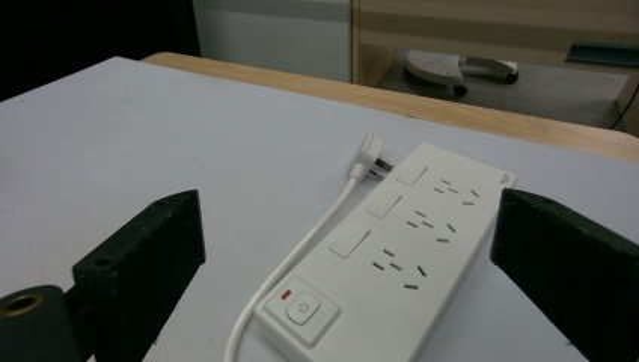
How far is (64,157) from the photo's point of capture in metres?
0.364

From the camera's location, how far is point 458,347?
19.0 cm

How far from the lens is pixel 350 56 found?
1455mm

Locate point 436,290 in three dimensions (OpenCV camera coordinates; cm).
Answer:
(6.9, 6.4, 19.2)

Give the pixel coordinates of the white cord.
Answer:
(302, 249)

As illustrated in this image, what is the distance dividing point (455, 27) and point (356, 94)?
99.5 cm

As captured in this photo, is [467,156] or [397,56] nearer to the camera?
[467,156]

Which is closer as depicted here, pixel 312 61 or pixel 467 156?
pixel 467 156

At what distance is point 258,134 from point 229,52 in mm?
1550

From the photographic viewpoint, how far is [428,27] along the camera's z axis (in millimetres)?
1274

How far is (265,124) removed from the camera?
1.285ft

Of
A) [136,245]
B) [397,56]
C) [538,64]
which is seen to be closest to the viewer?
[136,245]

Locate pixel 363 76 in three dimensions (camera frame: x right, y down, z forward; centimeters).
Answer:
(21.5, -49.9, 156.6)

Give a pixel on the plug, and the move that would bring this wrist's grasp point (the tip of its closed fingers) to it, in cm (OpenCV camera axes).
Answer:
(373,160), offset (3.8, -2.4, 17.1)

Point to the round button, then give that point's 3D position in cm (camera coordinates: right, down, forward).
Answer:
[302, 312], at (-0.9, 7.4, 18.3)

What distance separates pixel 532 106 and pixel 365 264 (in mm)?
1668

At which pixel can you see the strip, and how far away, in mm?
[400,249], 214 mm

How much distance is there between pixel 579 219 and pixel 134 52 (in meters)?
1.801

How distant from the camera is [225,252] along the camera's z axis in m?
0.251

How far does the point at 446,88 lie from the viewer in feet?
5.538

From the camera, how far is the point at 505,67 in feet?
5.566
